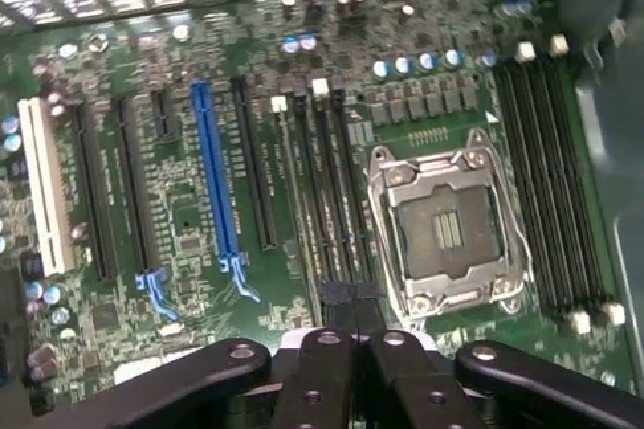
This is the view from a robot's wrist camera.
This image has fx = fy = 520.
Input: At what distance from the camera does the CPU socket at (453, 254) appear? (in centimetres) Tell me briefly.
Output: The distance from the camera to the CPU socket at (453, 254) is 28.2 cm.
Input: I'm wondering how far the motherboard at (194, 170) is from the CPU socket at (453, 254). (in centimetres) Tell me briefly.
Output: The 3D distance between the CPU socket at (453, 254) and the motherboard at (194, 170) comes to 14.6 cm.
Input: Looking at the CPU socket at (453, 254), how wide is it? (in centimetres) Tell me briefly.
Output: The width across the CPU socket at (453, 254) works out to 7.7 cm.
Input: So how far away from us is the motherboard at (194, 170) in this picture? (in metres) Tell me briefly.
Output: The z-distance from the camera to the motherboard at (194, 170) is 0.273 m.
